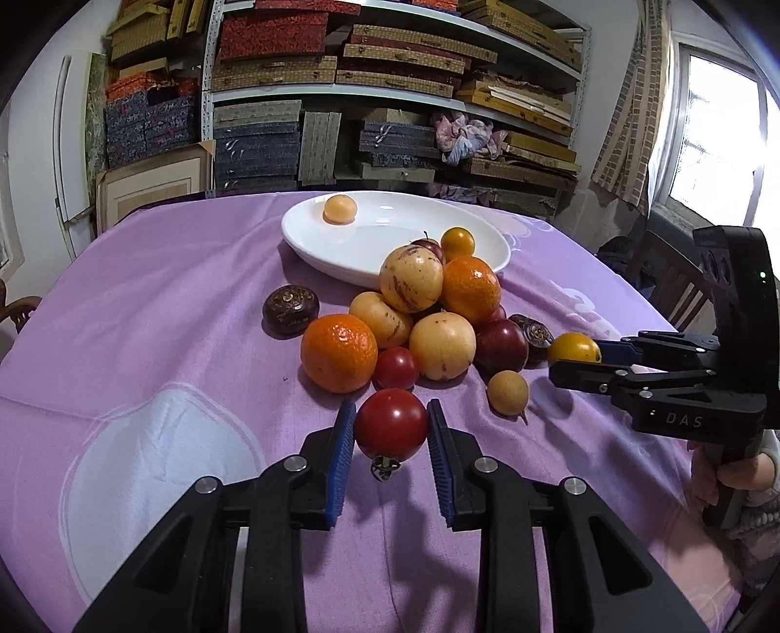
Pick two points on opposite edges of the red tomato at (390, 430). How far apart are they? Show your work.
Actual size ≈ 2.7 cm
Opposite edges: (386, 457), (398, 388)
Apparent size = √((398 − 386)² + (457 − 388)²) = 70 px
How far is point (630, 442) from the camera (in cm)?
16.6
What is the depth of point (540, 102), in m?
1.07
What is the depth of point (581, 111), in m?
1.16
